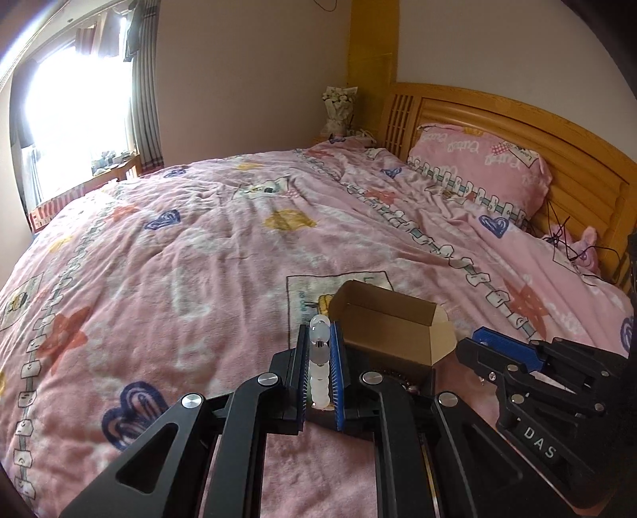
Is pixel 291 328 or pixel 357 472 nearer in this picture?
pixel 357 472

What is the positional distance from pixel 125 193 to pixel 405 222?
3.618ft

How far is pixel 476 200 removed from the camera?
0.768 m

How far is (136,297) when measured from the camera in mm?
362

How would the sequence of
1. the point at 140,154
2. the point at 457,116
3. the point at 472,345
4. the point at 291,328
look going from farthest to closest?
the point at 140,154
the point at 457,116
the point at 291,328
the point at 472,345

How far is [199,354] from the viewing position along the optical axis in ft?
0.952

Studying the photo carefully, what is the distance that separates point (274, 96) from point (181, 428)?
1.965 metres

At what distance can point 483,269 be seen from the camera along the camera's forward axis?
0.470 meters

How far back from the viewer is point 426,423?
6.3 cm

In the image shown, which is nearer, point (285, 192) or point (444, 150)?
point (285, 192)

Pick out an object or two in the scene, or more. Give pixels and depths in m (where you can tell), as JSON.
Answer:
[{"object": "pink patterned quilt", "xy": [199, 259], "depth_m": 0.453}, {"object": "box", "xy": [390, 327], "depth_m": 0.345}, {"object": "white bead bracelet", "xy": [319, 371]}, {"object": "pink pillow", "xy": [478, 167], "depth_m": 0.737}, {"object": "wooden headboard", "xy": [557, 132]}]

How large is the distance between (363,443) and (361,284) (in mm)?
238

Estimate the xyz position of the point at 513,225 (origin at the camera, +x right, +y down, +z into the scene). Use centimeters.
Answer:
(58.4, -14.5, 54.5)

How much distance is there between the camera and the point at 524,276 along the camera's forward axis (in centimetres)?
45.7

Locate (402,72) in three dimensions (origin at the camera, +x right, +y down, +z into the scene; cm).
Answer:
(54.4, -128.6, 109.4)

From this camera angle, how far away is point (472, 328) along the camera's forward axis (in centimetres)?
34.9

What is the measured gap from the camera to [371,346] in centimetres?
30.1

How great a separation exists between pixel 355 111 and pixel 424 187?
115.8cm
